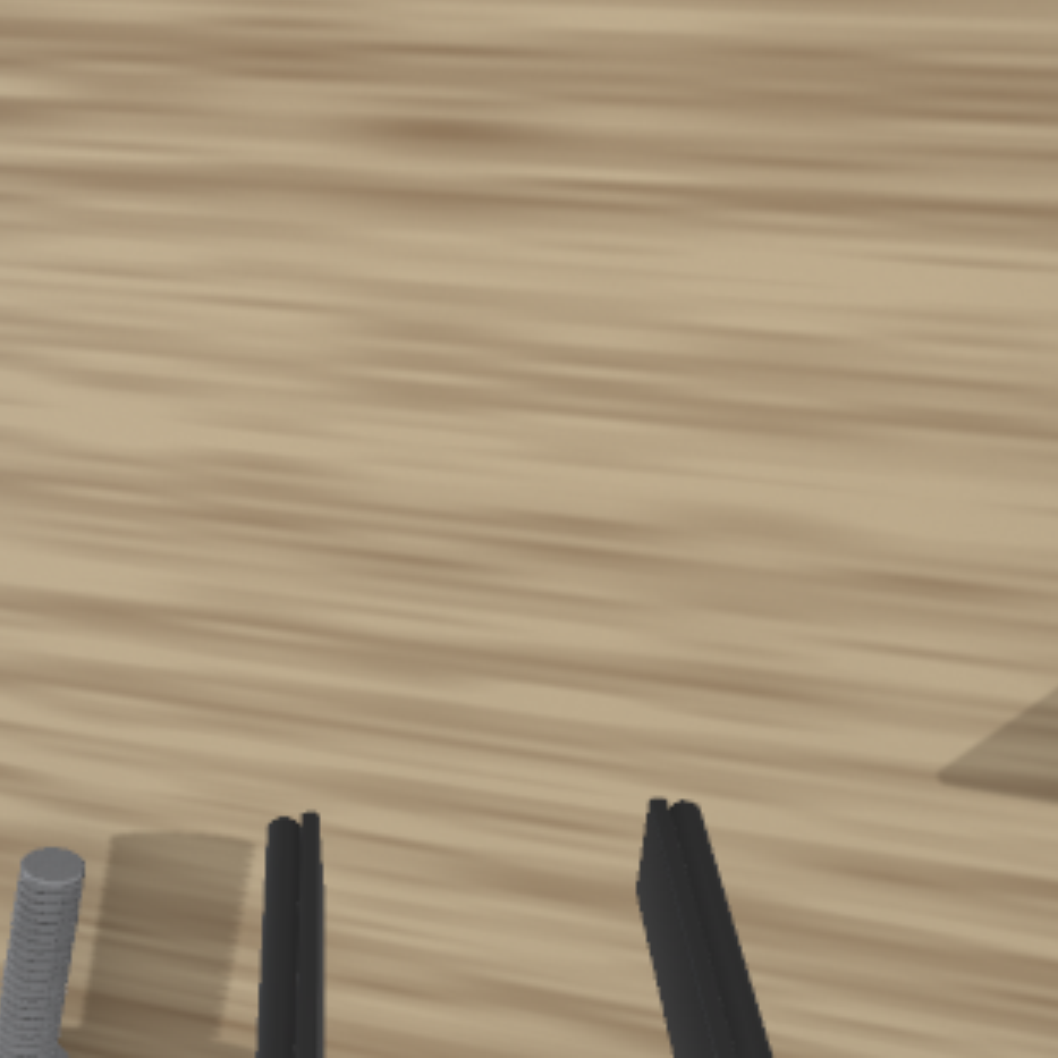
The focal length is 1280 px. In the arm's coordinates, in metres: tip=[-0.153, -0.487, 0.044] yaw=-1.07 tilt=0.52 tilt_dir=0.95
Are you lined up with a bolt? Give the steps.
Bolt: at (39, 957)
Where the gripper would land: (513, 745)
Error right in the image ≈ -0.056 m
Error up in the image ≈ -0.025 m
Image right, in the arm's axes = (cos(yaw), sin(yaw)) = (cos(-1.07), sin(-1.07)) = (0.480, -0.877)
Image up, in the arm's axes = (-sin(yaw), cos(yaw)) = (0.877, 0.480)
Move = error right * image right + error up * image up = -0.056 * (0.480, -0.877) + (-0.025) * (0.877, 0.480) = (-0.049, 0.037) m
Target = tip + move = (-0.153, -0.487) + (-0.049, 0.037) = (-0.202, -0.450) m
Distance to move = sqrt((-0.049)^2 + 0.037^2) = 0.061 m
Lined up (within 0.02 m)? 0.061 >= 0.02, so no
